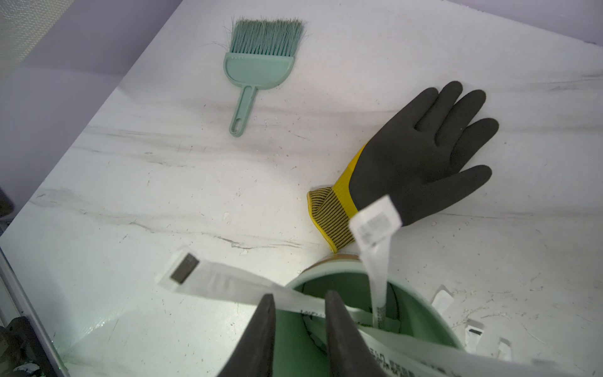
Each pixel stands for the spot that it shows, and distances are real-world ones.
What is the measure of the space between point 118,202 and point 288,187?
281 mm

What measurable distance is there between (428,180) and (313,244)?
0.149m

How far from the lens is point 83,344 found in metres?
0.294

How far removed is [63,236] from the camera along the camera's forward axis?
0.347 meters

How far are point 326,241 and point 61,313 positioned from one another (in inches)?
15.94

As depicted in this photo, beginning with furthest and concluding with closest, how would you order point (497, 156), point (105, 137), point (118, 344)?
1. point (105, 137)
2. point (118, 344)
3. point (497, 156)

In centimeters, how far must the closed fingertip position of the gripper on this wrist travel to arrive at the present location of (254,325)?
2.7

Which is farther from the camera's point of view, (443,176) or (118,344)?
(118,344)

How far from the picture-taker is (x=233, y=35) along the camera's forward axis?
1.185 feet

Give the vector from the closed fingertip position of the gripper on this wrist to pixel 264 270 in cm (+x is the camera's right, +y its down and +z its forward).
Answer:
(-4.2, 5.0, 17.2)

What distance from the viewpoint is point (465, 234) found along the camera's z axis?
23.3cm

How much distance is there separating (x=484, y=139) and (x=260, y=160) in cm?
27.2

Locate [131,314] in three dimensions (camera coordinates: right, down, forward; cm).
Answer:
(-22.8, 16.6, 29.0)

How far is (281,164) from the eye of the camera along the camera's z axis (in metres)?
0.296

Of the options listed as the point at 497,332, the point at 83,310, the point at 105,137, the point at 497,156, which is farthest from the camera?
the point at 105,137

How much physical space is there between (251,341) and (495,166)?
305mm

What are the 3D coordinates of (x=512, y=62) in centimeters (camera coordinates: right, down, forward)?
(26.9, -14.2, 26.5)

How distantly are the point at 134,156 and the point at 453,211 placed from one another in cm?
47.0

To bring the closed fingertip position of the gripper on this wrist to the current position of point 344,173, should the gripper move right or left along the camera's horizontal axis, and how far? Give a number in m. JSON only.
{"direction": "right", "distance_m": 0.058}

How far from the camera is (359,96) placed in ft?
0.971

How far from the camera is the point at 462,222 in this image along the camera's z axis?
0.775 feet

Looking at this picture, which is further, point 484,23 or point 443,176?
point 484,23

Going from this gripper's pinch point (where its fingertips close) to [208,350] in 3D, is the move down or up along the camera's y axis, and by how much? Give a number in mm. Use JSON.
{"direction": "down", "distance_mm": 139}

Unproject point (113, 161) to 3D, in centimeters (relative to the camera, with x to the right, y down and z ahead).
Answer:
(-31.6, -3.6, 36.2)

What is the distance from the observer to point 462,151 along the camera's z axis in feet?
0.789

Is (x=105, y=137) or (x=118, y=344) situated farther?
(x=105, y=137)

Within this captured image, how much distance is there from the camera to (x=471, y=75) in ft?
0.889
